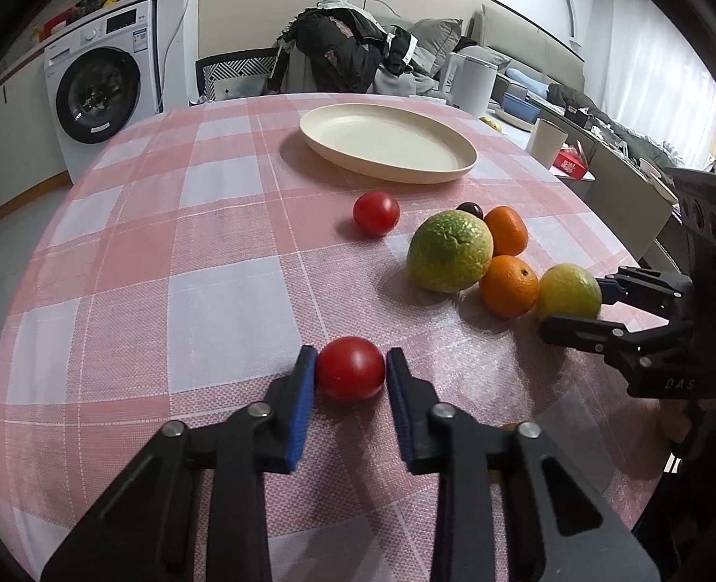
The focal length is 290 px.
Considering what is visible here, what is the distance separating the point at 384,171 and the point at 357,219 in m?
0.069

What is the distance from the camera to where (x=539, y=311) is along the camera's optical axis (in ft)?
0.547

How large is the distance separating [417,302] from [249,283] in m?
0.097

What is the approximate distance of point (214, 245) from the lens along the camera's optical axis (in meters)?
0.170

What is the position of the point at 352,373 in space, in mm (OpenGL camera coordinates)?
(-2, -32, -108)

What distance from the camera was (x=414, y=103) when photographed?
0.463m

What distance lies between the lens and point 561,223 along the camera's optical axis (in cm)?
27.0

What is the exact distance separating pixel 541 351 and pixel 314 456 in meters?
0.147

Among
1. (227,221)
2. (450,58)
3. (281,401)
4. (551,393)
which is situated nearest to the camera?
(281,401)

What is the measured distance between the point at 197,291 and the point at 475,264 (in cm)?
15.3

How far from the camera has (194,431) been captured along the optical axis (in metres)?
0.068

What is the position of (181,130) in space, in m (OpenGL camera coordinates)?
(-0.235, 0.212, -0.287)

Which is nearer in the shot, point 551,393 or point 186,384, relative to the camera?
point 186,384

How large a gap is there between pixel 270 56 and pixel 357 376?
5.620 feet

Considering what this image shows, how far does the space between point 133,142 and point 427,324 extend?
422 mm

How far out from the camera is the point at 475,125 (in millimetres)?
451

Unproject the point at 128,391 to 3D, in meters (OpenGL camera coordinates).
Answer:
(-0.112, -0.051, -0.102)

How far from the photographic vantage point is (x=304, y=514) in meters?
0.088

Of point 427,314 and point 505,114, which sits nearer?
point 427,314

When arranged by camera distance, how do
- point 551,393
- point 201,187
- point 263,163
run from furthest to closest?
1. point 263,163
2. point 201,187
3. point 551,393

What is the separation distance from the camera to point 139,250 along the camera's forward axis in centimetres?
15.6

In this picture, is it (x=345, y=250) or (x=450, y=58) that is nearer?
(x=345, y=250)

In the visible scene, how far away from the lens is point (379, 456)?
10.9 centimetres
